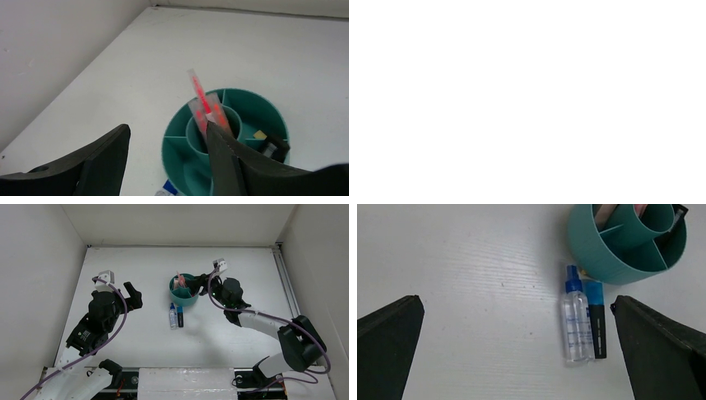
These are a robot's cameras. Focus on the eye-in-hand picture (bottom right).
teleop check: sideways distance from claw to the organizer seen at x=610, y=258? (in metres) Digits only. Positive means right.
0.105
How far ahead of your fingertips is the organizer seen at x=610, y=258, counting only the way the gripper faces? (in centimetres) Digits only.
17.4
